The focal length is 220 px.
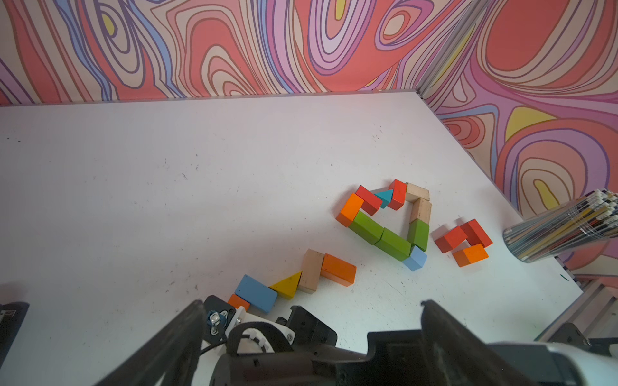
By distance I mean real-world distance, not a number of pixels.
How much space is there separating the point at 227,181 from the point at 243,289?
0.669 feet

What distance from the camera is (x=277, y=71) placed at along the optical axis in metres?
0.60

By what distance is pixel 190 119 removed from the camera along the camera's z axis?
0.50 metres

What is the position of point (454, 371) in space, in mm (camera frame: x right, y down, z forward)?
(52, 61, 78)

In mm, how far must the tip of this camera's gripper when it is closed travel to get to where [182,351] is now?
50

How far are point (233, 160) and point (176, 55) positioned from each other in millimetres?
253

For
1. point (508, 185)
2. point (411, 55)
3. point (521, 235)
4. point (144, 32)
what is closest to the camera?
point (144, 32)

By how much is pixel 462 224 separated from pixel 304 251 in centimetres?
40.9

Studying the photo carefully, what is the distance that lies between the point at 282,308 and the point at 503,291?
1.558 ft

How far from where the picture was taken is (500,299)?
45.0 centimetres

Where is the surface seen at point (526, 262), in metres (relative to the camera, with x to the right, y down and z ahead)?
(0.517, 0.165, 0.516)

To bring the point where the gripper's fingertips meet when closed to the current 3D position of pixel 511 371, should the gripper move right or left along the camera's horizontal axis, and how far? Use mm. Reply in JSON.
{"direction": "right", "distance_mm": 55}

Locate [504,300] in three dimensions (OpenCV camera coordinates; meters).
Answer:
(0.406, 0.218, 0.452)

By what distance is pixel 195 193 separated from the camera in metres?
0.41

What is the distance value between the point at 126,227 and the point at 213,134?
0.24 m

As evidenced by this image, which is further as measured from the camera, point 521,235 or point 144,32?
point 521,235

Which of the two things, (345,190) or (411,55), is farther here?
(411,55)

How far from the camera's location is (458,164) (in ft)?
2.15

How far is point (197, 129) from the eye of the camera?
0.49m

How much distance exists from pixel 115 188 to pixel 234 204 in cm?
20.1

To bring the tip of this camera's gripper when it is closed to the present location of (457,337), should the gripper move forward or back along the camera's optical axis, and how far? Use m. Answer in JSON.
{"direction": "back", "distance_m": 0.024}

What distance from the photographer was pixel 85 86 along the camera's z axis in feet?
1.47

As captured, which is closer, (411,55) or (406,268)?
(406,268)

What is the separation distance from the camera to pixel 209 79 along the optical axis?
539 mm

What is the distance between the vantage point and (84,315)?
28.6 cm

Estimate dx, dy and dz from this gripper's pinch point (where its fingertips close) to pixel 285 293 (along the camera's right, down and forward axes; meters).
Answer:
(-0.038, 0.098, 0.235)

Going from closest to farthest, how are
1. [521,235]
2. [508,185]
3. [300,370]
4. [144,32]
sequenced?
[300,370], [144,32], [521,235], [508,185]
